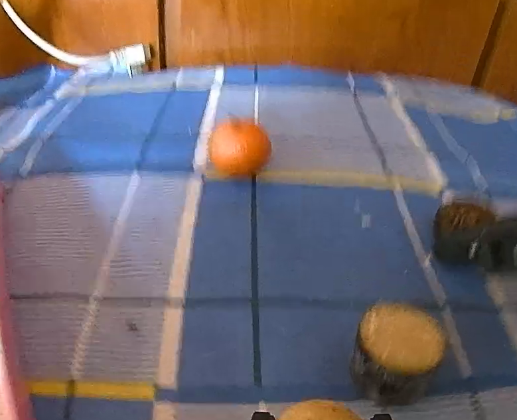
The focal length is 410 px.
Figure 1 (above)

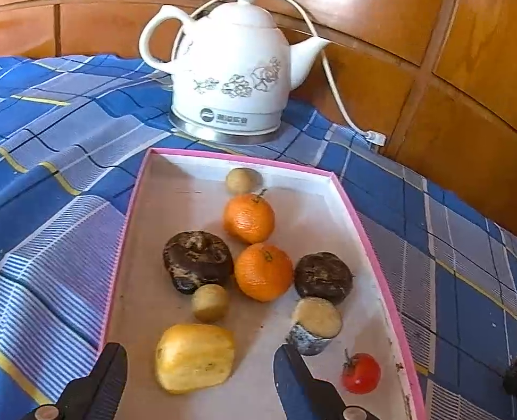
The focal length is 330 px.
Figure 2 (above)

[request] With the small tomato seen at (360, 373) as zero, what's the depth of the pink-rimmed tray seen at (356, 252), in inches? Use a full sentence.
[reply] The extra depth of the pink-rimmed tray seen at (356, 252) over the small tomato seen at (360, 373) is 3.8 inches.
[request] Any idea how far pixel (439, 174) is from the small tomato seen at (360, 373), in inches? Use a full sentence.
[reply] Pixel (439, 174) and the small tomato seen at (360, 373) are 18.4 inches apart.
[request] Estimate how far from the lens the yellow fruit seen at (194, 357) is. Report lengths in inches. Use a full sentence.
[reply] The camera sees the yellow fruit seen at (194, 357) at a depth of 6.0 inches.
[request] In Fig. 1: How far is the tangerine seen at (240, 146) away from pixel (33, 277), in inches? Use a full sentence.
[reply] Measured point to point, the tangerine seen at (240, 146) and pixel (33, 277) are 5.5 inches apart.
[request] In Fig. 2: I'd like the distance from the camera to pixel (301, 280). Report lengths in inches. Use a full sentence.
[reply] From where the picture was taken, pixel (301, 280) is about 8.9 inches away.
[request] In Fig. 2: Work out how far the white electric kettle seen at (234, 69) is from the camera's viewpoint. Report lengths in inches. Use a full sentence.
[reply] The distance between the camera and the white electric kettle seen at (234, 69) comes out to 13.7 inches.
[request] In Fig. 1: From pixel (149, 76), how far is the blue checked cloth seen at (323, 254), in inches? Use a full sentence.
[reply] The direct distance between pixel (149, 76) and the blue checked cloth seen at (323, 254) works out to 11.9 inches.
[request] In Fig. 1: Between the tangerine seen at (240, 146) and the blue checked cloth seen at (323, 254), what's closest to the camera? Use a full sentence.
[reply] Out of the tangerine seen at (240, 146) and the blue checked cloth seen at (323, 254), closest to the camera is the blue checked cloth.
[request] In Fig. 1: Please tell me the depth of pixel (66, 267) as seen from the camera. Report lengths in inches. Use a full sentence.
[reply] From the lens, pixel (66, 267) is about 7.8 inches away.
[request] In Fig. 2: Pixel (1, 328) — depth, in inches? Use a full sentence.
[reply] Seen from the camera, pixel (1, 328) lies at a depth of 5.9 inches.
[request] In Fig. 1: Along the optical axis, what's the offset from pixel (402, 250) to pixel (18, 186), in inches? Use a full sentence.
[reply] Along the optical axis, pixel (18, 186) lies beyond pixel (402, 250) by 1.3 inches.
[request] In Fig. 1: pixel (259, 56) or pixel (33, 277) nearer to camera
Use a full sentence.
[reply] Depth-wise, of pixel (259, 56) and pixel (33, 277), the nearer is pixel (33, 277).
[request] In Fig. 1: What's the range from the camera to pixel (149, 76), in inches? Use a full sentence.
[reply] Along the camera's viewing axis, pixel (149, 76) is 16.3 inches out.
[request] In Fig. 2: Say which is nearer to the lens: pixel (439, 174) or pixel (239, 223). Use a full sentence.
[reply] Weighing pixel (439, 174) against pixel (239, 223) for camera distance, the nearer is pixel (239, 223).
